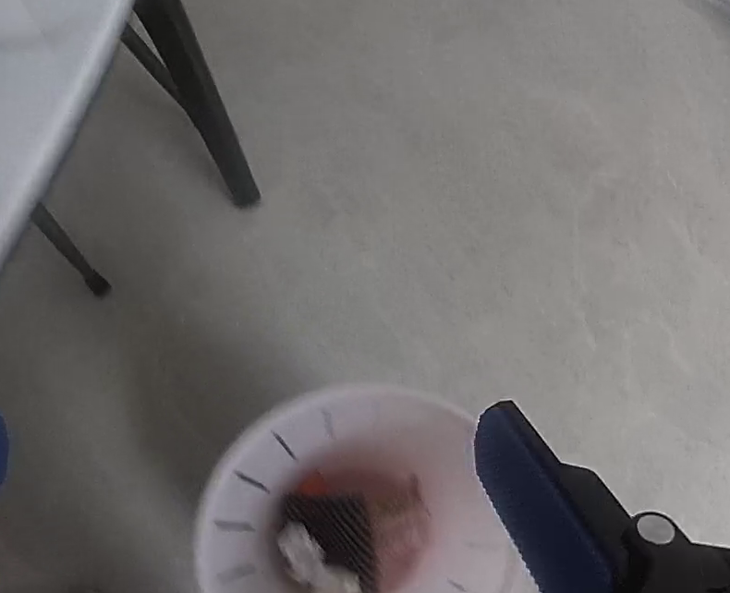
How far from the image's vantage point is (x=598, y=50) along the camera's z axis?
1.31 m

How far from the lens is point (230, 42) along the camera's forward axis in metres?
1.28

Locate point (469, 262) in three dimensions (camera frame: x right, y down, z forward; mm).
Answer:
(201, -61, 1070)

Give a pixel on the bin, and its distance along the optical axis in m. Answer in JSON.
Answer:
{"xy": [242, 528], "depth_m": 0.472}

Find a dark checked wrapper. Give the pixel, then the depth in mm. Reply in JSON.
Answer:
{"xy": [339, 533], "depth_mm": 544}

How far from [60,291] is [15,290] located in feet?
0.37

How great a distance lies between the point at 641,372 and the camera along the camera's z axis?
3.268ft

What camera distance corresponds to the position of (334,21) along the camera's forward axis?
4.301ft

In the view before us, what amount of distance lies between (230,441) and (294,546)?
1.354 feet

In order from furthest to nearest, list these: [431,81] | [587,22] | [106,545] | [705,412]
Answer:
[587,22] > [431,81] > [705,412] > [106,545]

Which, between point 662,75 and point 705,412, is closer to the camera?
point 705,412

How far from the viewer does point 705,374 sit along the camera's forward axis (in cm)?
99.7

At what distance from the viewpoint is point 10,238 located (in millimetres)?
245

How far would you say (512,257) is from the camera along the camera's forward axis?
3.536 ft

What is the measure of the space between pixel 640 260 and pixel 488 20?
2.350 feet

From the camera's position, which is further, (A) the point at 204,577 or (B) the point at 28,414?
(B) the point at 28,414

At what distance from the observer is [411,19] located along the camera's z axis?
1322mm

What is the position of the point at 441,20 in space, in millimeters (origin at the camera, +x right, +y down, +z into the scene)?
(221, -688, 1324)

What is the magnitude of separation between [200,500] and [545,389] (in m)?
0.63
